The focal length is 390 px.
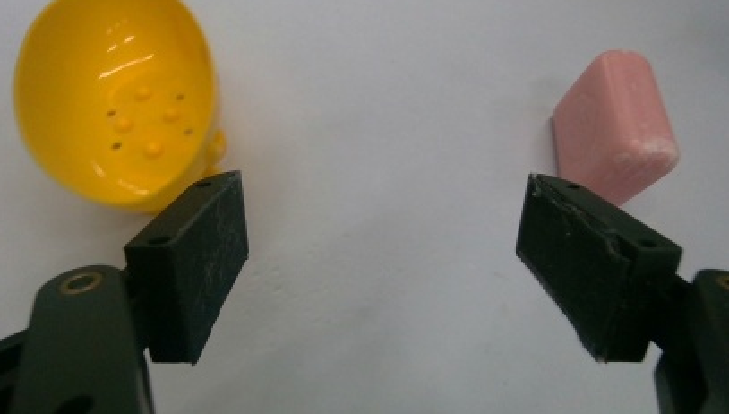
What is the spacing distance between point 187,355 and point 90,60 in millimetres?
170

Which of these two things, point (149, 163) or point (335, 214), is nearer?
point (149, 163)

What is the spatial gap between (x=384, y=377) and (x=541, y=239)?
0.09 m

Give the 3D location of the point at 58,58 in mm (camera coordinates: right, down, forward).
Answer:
(-135, -66, 168)

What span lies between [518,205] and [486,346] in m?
0.08

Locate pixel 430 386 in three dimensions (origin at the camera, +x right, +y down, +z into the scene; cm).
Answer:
(2.7, 7.4, 16.0)

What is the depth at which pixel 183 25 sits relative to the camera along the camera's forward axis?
17.6cm

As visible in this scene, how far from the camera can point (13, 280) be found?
157mm

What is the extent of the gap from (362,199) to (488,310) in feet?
0.26

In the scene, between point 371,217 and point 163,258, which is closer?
point 163,258

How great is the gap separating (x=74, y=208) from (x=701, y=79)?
0.41 metres

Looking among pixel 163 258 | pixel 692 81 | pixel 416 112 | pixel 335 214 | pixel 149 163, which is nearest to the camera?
pixel 163 258

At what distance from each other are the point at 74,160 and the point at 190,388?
3.96 inches

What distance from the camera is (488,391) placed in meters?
0.16

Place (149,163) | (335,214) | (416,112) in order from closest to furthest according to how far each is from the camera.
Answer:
(149,163) < (335,214) < (416,112)

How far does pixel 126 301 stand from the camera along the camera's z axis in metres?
0.07

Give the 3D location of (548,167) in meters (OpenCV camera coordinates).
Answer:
(0.108, -0.023, 0.230)

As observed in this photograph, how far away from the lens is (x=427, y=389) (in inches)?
6.27

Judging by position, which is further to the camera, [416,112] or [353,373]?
[416,112]

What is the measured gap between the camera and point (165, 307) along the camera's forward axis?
2.91 inches

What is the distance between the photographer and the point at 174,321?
75 mm

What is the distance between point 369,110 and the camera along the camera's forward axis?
0.23 meters

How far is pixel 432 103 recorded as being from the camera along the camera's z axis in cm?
24.3
